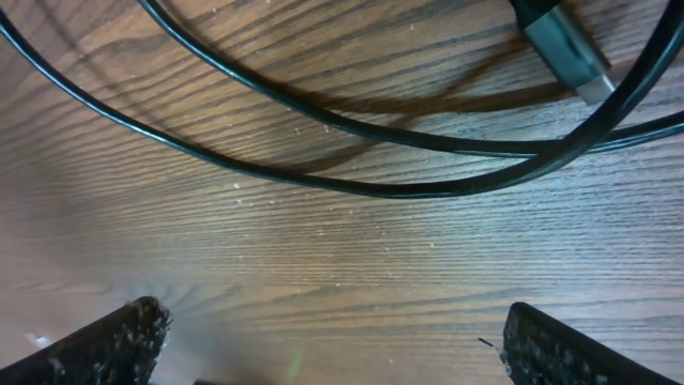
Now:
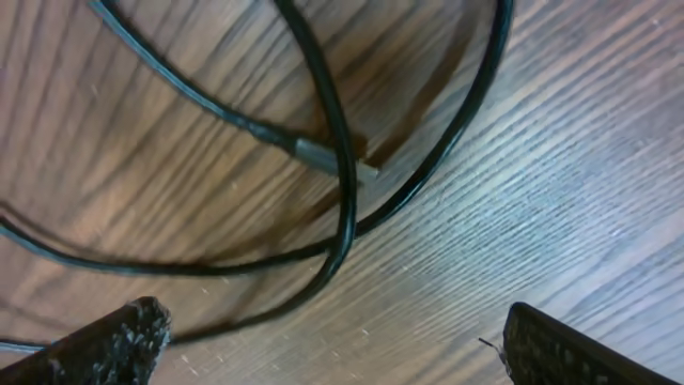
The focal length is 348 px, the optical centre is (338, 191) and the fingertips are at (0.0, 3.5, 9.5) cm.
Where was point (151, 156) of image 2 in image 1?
out of view
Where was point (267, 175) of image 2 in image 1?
[459, 35]
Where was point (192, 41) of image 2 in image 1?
out of view
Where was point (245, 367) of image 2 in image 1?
[291, 218]
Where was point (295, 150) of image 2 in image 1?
[531, 22]
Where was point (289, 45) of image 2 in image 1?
out of view
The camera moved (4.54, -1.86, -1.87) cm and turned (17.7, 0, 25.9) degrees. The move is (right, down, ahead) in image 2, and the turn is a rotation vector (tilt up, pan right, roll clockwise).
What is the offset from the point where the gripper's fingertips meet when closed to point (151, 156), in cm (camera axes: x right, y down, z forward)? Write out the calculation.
Match in image 1: out of view, so can't triangulate
Depth: about 12.9 cm
Right of the camera = (x - centre x) * depth / focal length = (151 - 338) * 12.9 / 348 = -6.9 cm
Down from the camera = (y - centre y) * depth / focal length = (156 - 191) * 12.9 / 348 = -1.3 cm
From the fingertips = (right, down, depth) - fingertips = (-6.9, -1.3, 12.9) - (0.0, 3.5, 9.5) = (-6.9, -4.8, 3.4) cm
Between the fingers? no
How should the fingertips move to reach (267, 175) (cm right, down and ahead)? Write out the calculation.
Match in image 1: (459, 35)
Lens distortion: small
Corrected for the turn = (459, 35) rotated by (-17.7, 0, -25.9) degrees = (397, 116)
Disparity in x = 397 - 267 = 130 px
Pixels from centre = 397 - 338 = 59 px
Depth = (focal length * move right - pixels from centre * move ahead) / disparity = (348 * 4.54 - 59 * (-1.87)) / 130 = (1579.92 - (-110.33)) / 130 = 1690.25 / 130 = 13.0 cm
Right of the camera = (x - centre x) * depth / focal length = (267 - 338) * 13.0 / 348 = -2.7 cm
Down from the camera = (y - centre y) * depth / focal length = (175 - 191) * 13.0 / 348 = -0.6 cm
From the fingertips = (right, down, depth) - fingertips = (-2.7, -0.6, 13.0) - (0.0, 3.5, 9.5) = (-2.7, -4.1, 3.5) cm
Between the fingers? no
